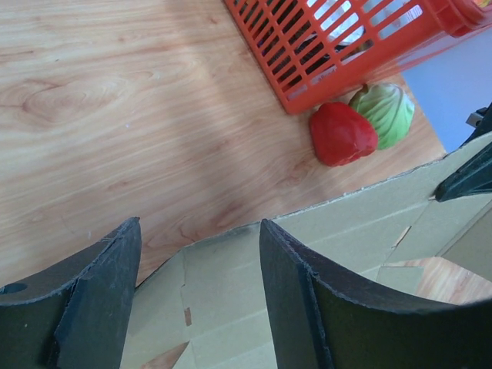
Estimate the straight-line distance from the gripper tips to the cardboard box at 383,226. 143 millimetres
